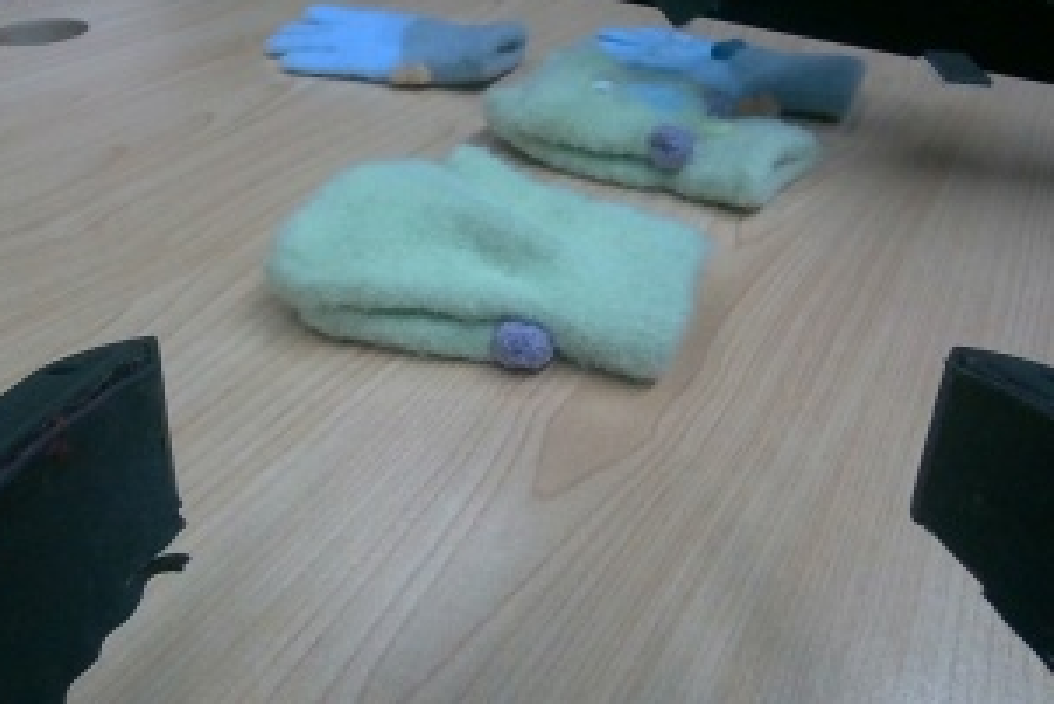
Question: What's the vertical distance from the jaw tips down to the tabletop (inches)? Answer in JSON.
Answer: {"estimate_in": 2.0}

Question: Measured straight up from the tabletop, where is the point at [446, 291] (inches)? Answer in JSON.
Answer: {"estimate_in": 0.7}

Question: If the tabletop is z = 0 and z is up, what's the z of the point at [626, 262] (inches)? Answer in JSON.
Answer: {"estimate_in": 0.7}

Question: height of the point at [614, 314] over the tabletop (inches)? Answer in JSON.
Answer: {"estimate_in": 0.6}

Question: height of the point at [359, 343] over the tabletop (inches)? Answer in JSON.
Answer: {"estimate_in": 0.0}

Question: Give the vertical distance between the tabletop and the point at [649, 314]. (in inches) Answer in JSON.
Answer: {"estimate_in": 0.6}

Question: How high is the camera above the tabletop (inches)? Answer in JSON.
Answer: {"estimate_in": 5.0}

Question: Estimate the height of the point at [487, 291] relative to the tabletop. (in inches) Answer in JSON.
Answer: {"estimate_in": 0.7}

